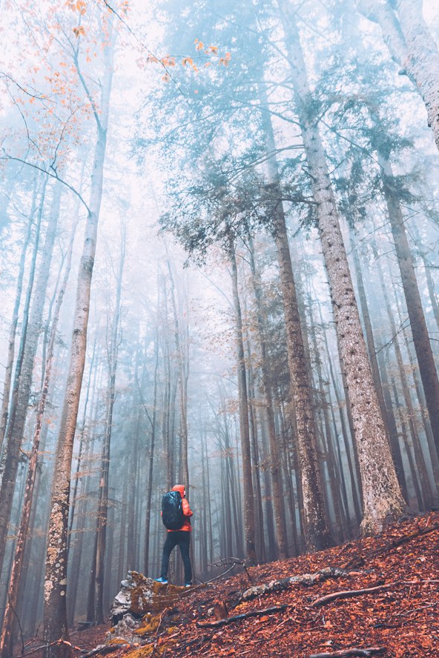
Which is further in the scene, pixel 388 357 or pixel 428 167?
pixel 388 357

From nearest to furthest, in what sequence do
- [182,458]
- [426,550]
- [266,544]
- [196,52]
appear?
1. [426,550]
2. [196,52]
3. [182,458]
4. [266,544]

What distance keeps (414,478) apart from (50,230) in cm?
1715

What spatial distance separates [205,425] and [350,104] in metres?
25.2

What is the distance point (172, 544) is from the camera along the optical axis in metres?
7.41

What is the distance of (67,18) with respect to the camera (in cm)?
975

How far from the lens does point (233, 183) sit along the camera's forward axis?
10.9 meters

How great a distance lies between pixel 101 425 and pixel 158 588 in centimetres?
2331

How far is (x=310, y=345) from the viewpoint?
1615 cm

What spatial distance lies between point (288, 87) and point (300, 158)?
248 centimetres

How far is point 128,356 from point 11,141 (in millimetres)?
15784

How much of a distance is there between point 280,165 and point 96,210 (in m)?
4.83

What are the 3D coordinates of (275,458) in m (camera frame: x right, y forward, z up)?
(1.71, 12.75, -4.09)

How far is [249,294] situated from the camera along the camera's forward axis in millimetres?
17395

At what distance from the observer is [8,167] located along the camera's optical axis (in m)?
19.1

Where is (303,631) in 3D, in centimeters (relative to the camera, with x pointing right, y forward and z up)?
(76, 365, -278)

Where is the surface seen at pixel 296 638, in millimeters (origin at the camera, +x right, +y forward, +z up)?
(686, 3571, -2788)

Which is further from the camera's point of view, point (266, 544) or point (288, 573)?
point (266, 544)

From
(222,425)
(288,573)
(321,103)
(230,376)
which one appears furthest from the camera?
(222,425)

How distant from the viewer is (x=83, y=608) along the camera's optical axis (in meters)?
22.3

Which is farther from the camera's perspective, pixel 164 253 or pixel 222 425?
pixel 222 425

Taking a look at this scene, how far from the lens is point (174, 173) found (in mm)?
12371

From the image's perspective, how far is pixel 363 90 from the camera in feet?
34.3
